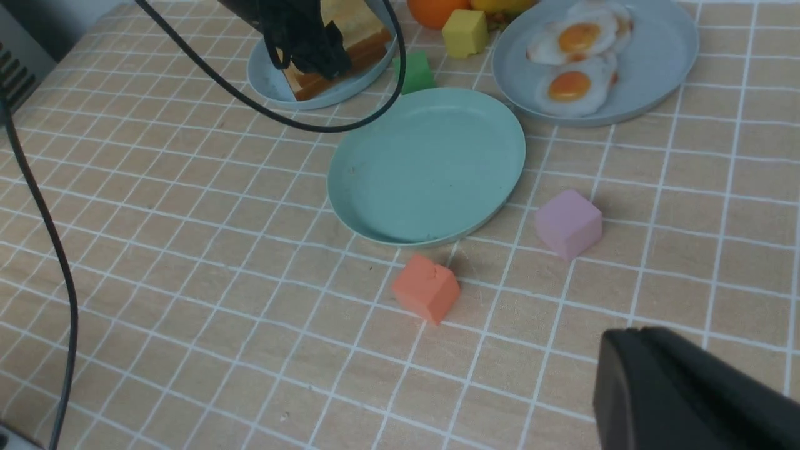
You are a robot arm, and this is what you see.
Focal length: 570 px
Prompt: In this image, is the lilac block at (567, 220) narrower than 12 centimeters? (yes/no)
Response: Yes.

Prompt: Width of the orange block at (426, 289) greater than 9.1 centimeters? (yes/no)
Response: No.

Prompt: What distance is the lilac block at (567, 220) from the camera at? (in centimetres)
Response: 42.2 centimeters.

Prompt: Which of these is closer to the viewer: the plate at (426, 170) or the orange block at (426, 289)?
Response: The orange block.

